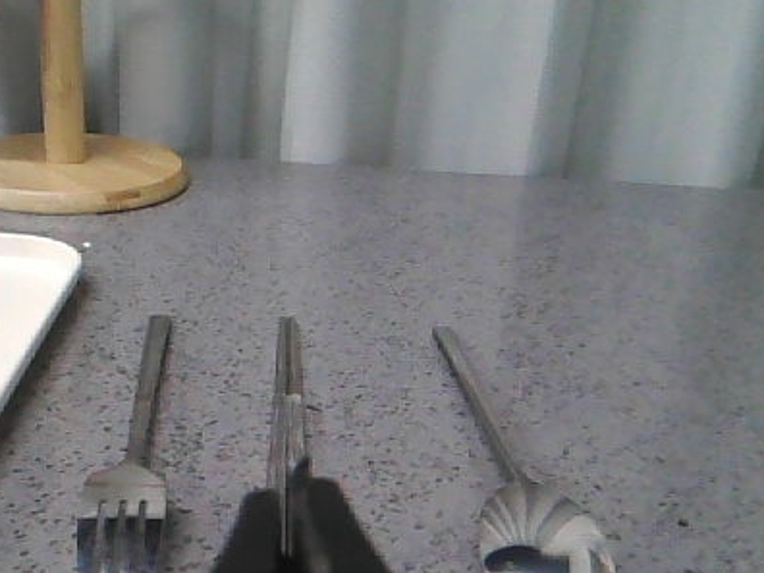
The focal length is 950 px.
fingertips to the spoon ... 163 mm
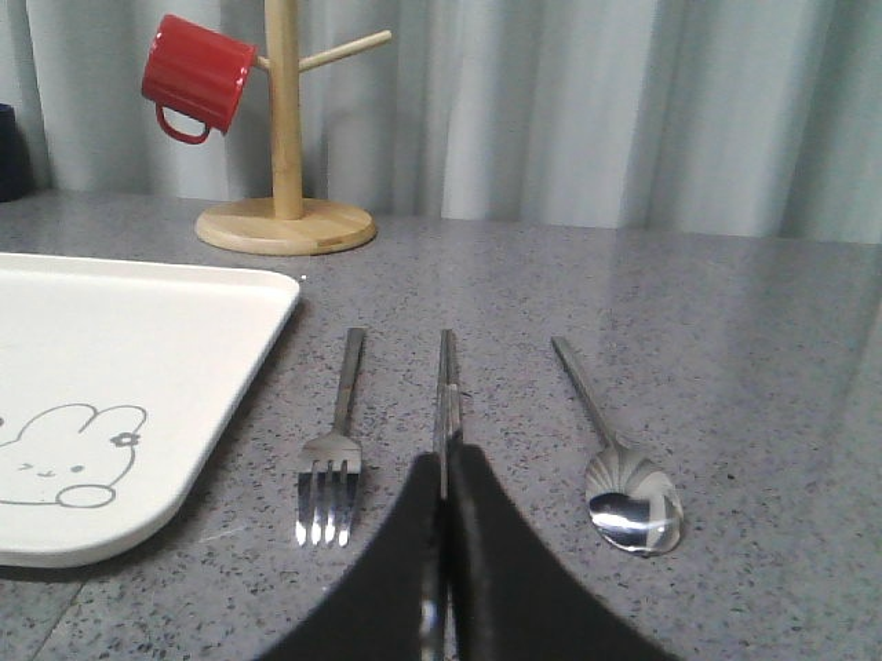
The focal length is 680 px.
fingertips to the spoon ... 163 mm
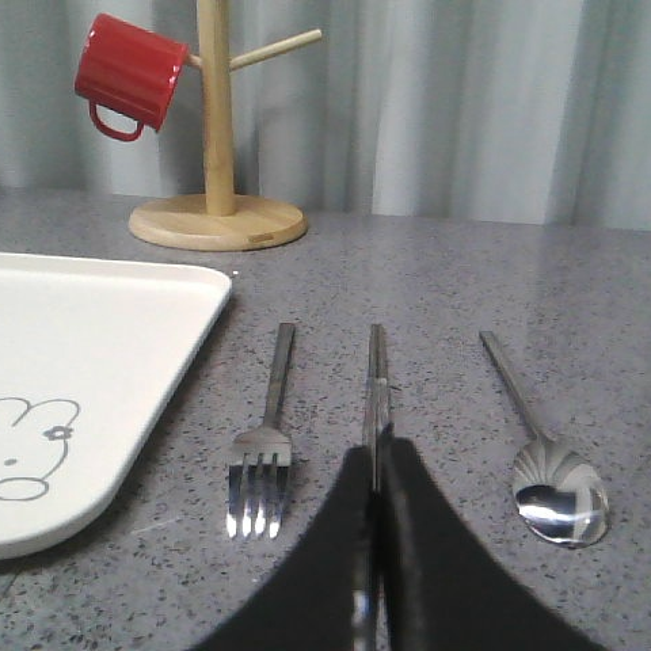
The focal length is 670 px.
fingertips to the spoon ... 164 mm
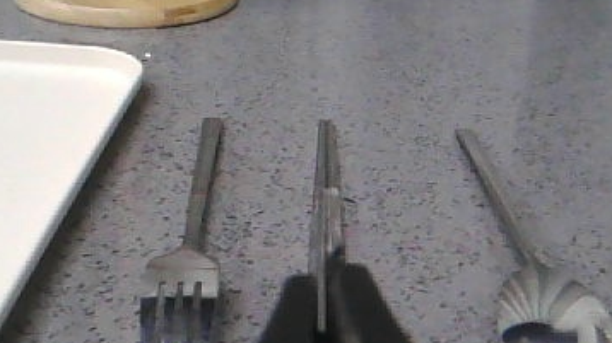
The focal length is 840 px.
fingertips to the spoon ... 162 mm
